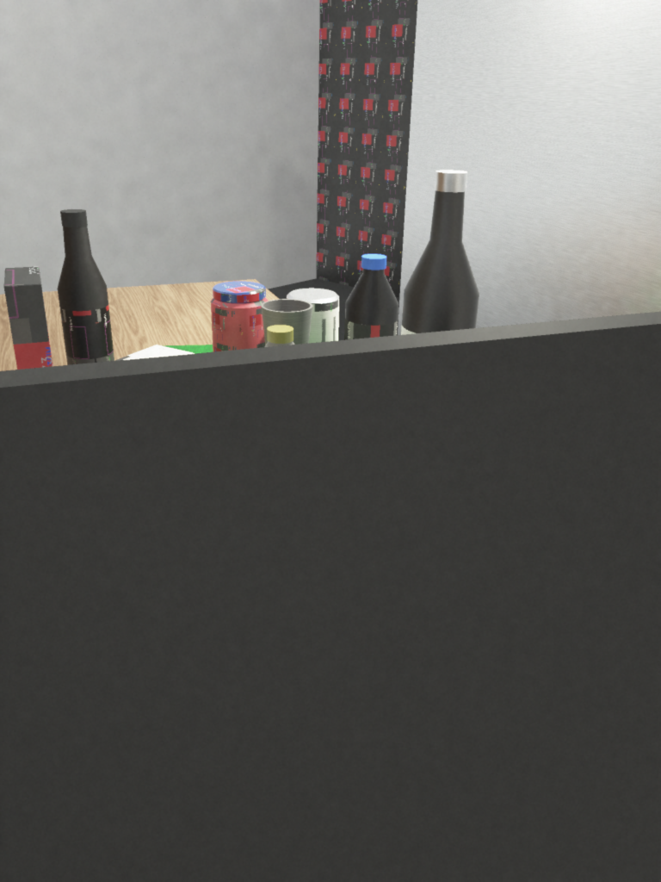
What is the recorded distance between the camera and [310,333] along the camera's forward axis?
104.0cm

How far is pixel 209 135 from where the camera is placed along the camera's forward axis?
3.87 m

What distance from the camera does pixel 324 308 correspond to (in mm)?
1028

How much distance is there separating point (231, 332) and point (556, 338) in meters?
0.73

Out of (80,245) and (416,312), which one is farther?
(80,245)

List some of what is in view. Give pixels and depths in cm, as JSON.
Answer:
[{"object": "bottle", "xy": [83, 296], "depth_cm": 92.4}]

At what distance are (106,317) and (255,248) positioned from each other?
11.521 ft

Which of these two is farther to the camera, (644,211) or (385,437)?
(644,211)

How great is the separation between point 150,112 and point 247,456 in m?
3.70

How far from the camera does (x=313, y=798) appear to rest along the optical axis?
0.45 metres

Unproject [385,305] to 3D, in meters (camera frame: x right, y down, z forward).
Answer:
(0.066, -0.163, 0.902)

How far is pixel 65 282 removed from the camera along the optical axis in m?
0.92

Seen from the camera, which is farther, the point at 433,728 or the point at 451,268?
the point at 451,268

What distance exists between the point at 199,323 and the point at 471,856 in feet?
3.20

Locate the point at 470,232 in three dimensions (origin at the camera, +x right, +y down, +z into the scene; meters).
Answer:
(0.269, -0.400, 1.441)

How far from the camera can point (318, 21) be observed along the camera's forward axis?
4175mm

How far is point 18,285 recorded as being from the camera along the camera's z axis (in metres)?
0.78

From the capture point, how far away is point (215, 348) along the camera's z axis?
1077mm
